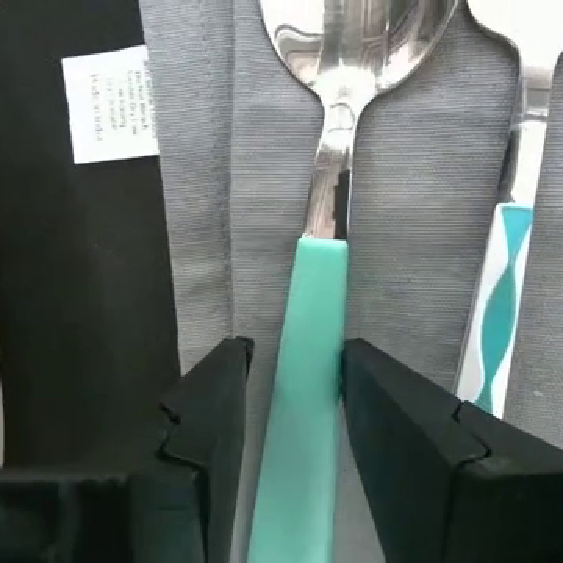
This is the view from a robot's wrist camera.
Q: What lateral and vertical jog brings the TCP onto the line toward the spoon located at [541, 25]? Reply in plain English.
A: 1.7 in to the right and 2.6 in up in the gripper's own frame.
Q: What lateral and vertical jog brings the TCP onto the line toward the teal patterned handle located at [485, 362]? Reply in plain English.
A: 1.4 in to the right and 0.2 in up in the gripper's own frame.
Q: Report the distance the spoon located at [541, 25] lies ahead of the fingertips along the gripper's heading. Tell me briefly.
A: Something like 0.3 in.
